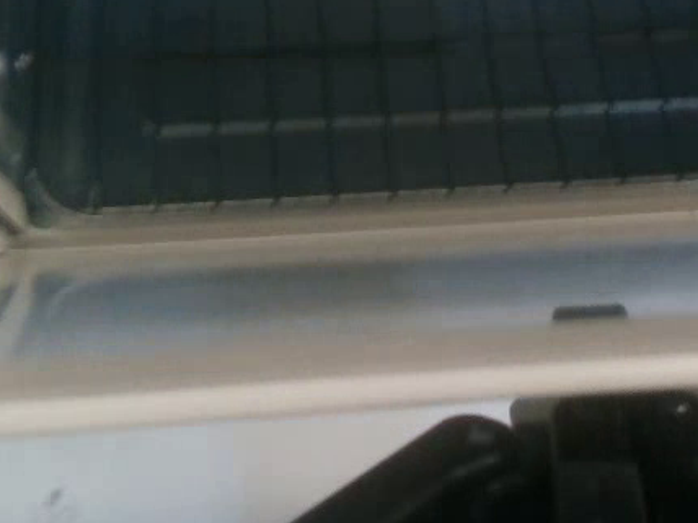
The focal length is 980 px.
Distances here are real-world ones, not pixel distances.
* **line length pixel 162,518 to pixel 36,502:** 1.8 in
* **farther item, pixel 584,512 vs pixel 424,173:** pixel 424,173
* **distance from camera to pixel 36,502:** 14.9 in
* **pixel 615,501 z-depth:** 4.2 in
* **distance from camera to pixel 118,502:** 14.9 in
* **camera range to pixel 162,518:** 14.8 in
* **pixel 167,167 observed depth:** 16.7 in
